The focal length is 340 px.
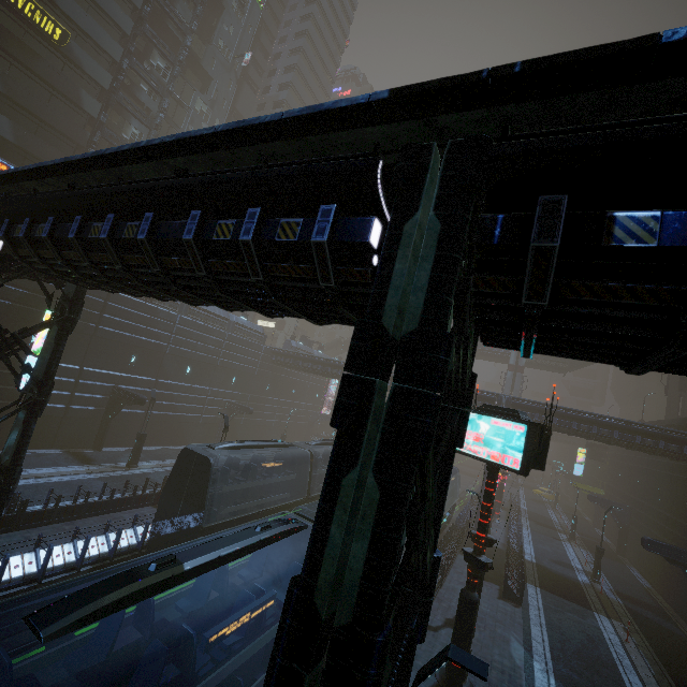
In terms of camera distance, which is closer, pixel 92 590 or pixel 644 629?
pixel 92 590

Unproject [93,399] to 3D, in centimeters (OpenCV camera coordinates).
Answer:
(-1875, 423, 2581)

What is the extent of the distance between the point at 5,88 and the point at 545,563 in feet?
181

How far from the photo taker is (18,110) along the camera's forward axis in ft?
88.7

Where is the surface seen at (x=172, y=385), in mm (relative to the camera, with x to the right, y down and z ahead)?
(-15638, 3873, 31375)

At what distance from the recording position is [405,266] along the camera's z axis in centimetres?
398

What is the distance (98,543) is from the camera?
45.4 feet

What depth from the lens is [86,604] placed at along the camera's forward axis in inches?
191

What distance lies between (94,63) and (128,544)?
1544 inches

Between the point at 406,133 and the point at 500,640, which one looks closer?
the point at 406,133

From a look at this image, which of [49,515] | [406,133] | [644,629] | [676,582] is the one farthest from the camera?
[676,582]

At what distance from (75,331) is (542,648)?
3252cm

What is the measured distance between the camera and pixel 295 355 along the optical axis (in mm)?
40656

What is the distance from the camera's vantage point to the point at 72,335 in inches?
951

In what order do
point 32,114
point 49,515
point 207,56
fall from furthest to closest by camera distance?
point 207,56 → point 32,114 → point 49,515

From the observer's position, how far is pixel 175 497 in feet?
48.2

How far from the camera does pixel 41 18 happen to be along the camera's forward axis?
26.9 meters

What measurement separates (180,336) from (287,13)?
5642 cm

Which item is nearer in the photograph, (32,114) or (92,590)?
(92,590)

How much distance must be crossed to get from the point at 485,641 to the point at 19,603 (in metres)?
17.7

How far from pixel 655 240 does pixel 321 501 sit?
4.07 meters

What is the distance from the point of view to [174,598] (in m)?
7.75

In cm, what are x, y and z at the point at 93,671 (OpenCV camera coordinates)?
(-425, 558, 584)
